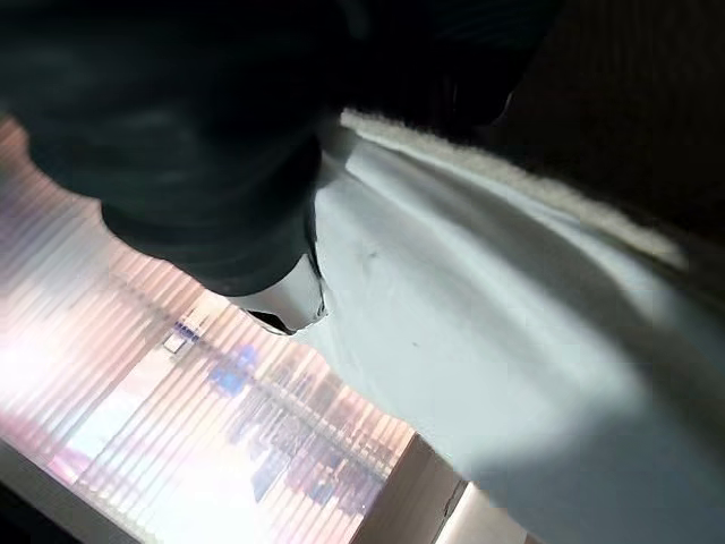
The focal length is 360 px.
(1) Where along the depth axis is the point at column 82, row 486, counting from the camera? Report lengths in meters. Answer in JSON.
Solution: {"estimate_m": 1.117}
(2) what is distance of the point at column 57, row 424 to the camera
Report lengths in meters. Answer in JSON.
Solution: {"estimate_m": 1.131}
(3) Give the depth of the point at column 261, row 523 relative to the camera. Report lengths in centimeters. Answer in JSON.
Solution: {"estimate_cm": 117.4}
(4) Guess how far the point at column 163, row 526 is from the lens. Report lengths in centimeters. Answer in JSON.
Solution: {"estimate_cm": 113.2}
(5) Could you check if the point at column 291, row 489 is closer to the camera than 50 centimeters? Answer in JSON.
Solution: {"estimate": false}
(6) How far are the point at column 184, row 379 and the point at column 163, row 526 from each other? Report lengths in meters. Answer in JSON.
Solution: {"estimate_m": 0.453}
